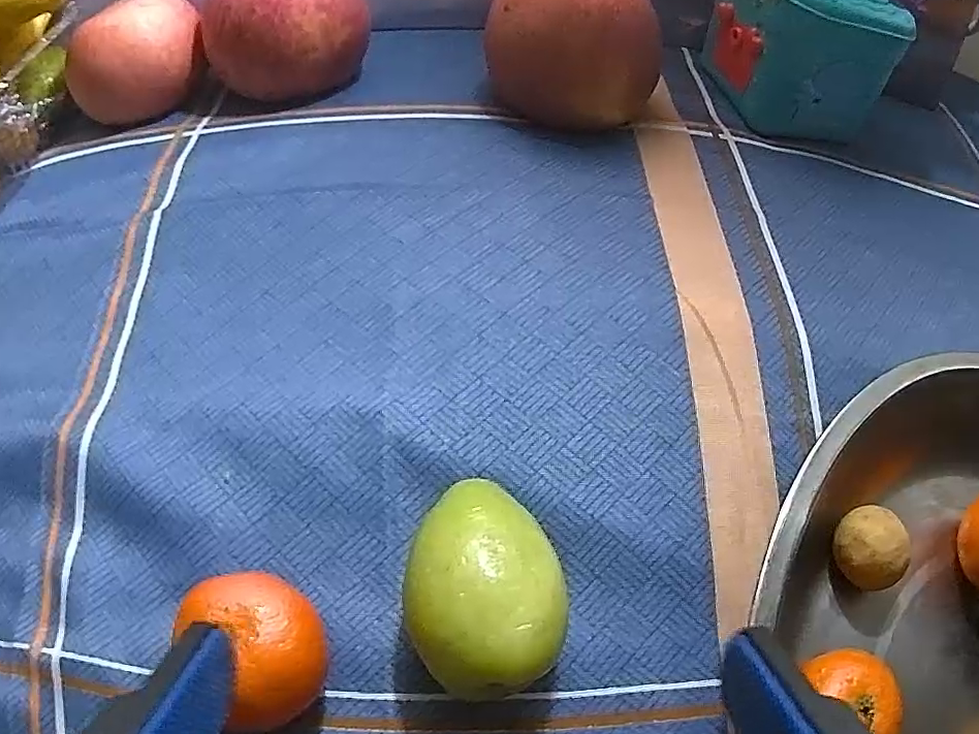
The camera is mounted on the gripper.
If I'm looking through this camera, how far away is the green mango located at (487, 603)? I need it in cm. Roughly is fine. 13
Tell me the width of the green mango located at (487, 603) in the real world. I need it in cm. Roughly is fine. 4
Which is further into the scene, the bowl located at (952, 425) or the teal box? teal box
